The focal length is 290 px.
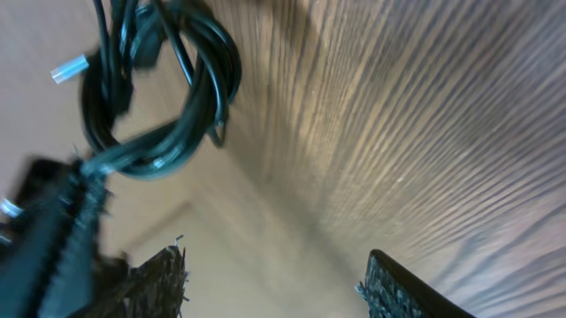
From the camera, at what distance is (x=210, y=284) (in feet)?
2.997

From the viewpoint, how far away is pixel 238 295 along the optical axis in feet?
2.964

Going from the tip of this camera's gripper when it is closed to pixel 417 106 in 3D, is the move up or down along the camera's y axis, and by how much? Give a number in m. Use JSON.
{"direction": "up", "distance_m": 0.058}

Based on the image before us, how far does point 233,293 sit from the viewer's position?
904 mm

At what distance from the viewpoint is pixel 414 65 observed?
118 mm

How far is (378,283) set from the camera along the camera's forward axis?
0.083 m

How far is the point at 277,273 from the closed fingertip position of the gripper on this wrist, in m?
0.592

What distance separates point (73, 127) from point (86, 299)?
489mm

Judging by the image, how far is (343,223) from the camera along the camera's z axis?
25.4cm

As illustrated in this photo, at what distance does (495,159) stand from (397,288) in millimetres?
83

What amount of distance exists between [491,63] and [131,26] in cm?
15.8

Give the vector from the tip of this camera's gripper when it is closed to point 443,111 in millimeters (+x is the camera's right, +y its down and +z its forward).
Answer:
(70, -55, 27)

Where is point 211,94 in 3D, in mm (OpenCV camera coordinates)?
(-32, -30, 136)

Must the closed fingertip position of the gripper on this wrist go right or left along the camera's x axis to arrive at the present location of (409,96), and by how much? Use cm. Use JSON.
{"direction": "right", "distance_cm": 5.9}

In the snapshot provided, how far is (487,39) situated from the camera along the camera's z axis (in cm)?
9.4

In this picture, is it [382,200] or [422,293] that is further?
[382,200]

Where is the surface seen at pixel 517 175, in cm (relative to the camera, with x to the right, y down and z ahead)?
(9.6, 0.7, 11.5)

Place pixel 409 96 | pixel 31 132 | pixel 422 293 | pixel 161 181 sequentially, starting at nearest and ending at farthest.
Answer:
pixel 422 293, pixel 409 96, pixel 31 132, pixel 161 181

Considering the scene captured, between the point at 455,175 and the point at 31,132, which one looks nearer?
the point at 455,175

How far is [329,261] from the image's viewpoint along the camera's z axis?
1.120 ft

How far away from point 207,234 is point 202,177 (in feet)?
1.491

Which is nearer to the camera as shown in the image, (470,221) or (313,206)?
(470,221)

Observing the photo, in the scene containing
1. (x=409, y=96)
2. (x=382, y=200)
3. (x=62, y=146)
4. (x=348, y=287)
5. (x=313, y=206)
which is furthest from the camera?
(x=62, y=146)

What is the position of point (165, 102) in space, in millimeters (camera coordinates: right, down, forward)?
(-173, -83, 433)

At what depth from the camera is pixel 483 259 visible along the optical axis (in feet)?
0.517

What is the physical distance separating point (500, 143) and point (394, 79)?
0.161ft

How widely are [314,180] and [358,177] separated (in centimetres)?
5.5
